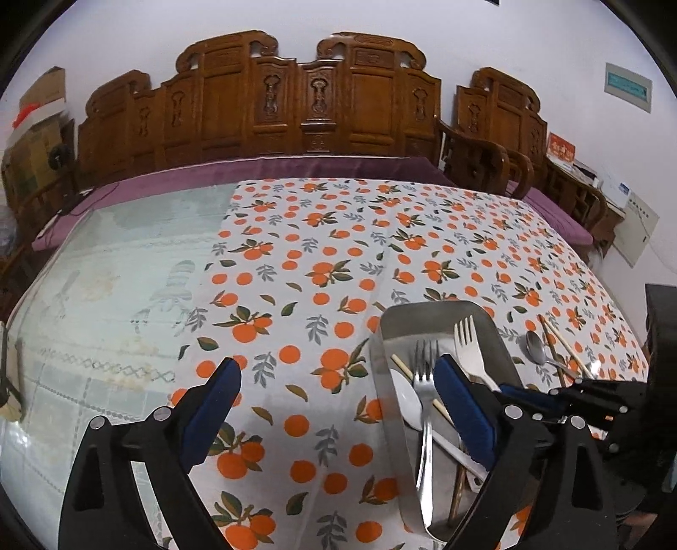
### Give the depth of the carved wooden bench near column 262, row 102 relative to the camera. Report lengths in centimetres.
About 93.4 centimetres

### How far does the camera sit from the point at column 249, row 429, in centimetres?
About 19.4 centimetres

### Say which is more distant from the camera: the worktop near column 127, row 271 or the point at column 120, row 347.
The worktop near column 127, row 271

